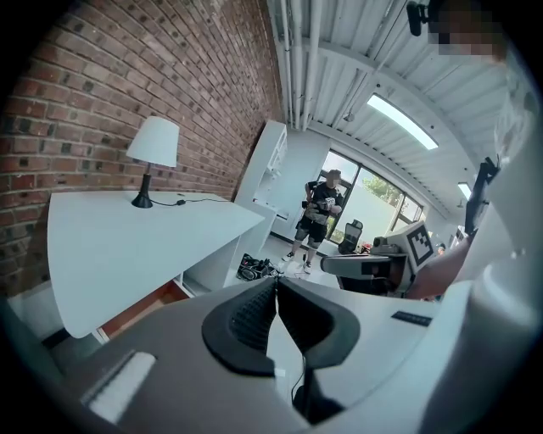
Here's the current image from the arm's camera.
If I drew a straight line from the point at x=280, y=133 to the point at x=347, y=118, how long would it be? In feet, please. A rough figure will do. 4
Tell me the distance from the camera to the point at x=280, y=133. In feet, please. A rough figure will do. 5
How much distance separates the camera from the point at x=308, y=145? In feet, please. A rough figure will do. 9
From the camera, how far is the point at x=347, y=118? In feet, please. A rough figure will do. 5
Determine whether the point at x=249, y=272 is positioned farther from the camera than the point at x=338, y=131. no
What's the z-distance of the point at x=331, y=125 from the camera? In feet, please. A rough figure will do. 8
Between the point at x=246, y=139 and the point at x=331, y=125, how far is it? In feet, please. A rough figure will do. 7
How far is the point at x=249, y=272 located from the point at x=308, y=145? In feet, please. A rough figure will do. 9
